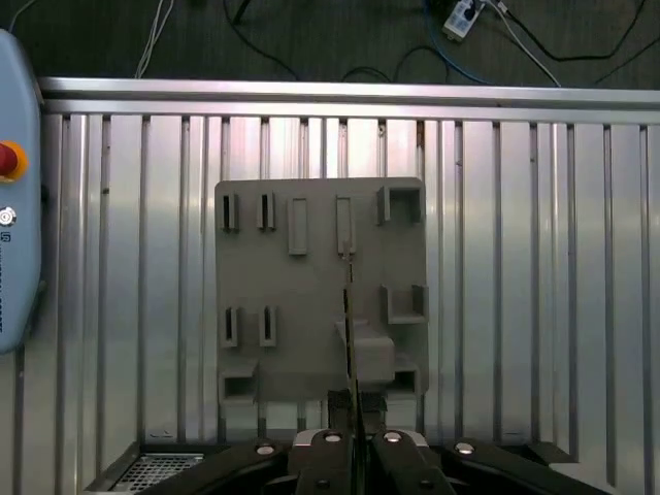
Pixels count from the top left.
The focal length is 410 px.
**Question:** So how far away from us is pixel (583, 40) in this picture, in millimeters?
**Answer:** 1318 millimeters

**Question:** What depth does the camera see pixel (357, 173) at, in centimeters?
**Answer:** 41 centimeters

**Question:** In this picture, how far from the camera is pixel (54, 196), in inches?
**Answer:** 16 inches

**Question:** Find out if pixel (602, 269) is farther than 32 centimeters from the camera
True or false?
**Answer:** true

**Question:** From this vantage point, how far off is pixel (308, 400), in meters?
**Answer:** 0.41 meters

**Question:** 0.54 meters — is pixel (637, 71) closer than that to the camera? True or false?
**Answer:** false

